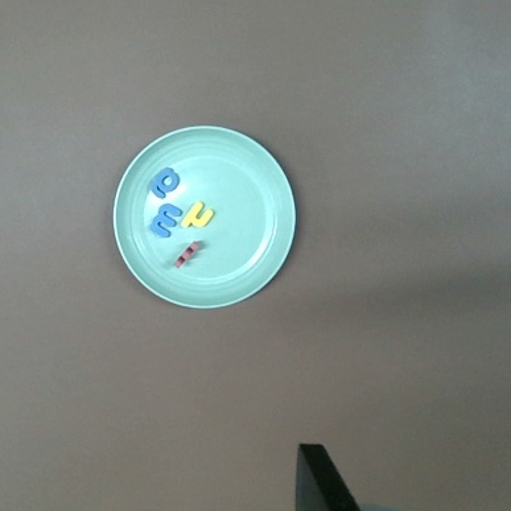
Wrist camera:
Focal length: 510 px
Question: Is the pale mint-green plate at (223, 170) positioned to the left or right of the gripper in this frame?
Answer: right

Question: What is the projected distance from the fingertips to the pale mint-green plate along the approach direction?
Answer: 42.1 centimeters

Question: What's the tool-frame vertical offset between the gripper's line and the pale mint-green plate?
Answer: up 14.2 centimeters

